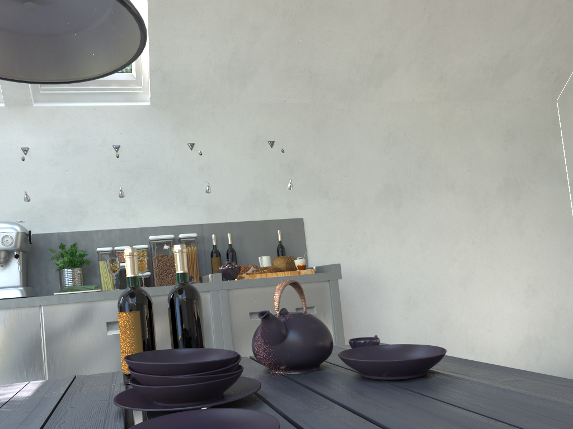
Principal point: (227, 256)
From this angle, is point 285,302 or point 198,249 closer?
point 285,302

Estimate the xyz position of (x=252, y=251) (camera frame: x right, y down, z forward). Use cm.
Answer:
(19, -3, 356)

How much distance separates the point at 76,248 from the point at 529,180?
366 cm

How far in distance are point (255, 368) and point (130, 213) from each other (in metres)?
2.30

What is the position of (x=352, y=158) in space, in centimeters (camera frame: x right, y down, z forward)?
(98, -76, 378)

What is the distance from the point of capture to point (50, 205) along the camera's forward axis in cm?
332

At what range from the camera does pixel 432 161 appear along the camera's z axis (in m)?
3.91

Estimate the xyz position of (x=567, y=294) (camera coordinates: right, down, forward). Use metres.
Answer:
(2.83, 0.32, 4.06)

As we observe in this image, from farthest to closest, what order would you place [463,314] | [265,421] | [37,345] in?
[463,314] → [37,345] → [265,421]

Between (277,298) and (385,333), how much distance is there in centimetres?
276

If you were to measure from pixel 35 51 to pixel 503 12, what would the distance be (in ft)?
12.2

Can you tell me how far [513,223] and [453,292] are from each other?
81 centimetres

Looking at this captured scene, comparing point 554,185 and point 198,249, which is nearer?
point 198,249

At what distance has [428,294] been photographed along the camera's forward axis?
150 inches

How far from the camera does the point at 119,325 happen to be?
1.24 metres

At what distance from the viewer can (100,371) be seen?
2776 millimetres

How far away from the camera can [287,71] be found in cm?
354

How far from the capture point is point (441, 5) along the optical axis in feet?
11.3

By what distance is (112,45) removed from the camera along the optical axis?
1.07 metres

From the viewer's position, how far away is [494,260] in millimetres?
3954

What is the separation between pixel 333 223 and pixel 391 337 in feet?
3.19

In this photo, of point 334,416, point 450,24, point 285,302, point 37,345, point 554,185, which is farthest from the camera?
point 554,185

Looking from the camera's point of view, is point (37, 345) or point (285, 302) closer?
point (37, 345)
